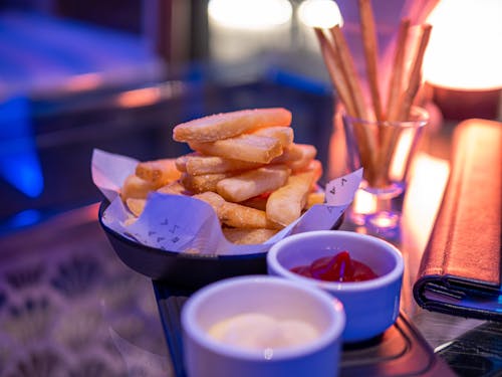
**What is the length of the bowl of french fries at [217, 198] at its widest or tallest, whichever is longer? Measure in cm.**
close to 15.1cm

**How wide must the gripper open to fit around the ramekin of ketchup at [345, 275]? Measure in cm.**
It's about 6.9cm across.

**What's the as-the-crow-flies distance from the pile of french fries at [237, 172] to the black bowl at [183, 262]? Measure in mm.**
About 78mm, straight-line.

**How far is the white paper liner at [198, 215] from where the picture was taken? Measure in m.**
Maybe 0.502m.

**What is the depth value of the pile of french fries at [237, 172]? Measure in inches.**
Approximately 21.7in.

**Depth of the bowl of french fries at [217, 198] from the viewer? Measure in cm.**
Roughly 52.7cm.

